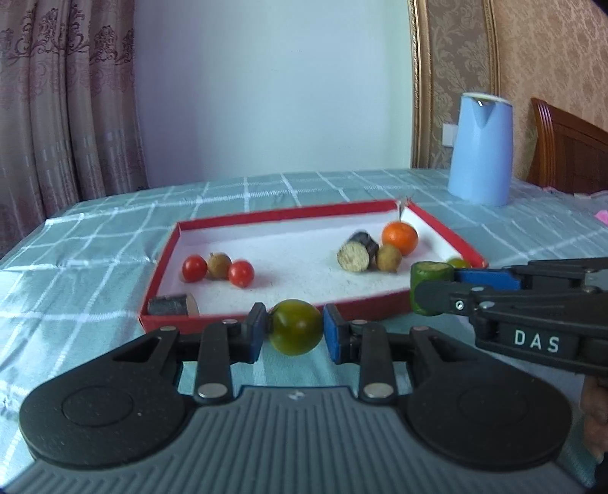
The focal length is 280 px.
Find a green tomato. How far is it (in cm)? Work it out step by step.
Location: (295, 326)
Endpoints: (294, 356), (297, 299)
Span in pixels = √((297 - 294)² + (356 - 299)²) = 57 px
Real span ≈ 3.1 cm
Depth = focal length × real span / span in pixels = 280 × 3.1 / 57 = 15.2 cm
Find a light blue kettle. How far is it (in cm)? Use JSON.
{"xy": [480, 148], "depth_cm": 46.7}
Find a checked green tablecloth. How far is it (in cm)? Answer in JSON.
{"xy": [95, 243], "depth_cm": 37.1}
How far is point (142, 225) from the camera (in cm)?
42.7
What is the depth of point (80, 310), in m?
0.230
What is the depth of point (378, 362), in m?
0.073
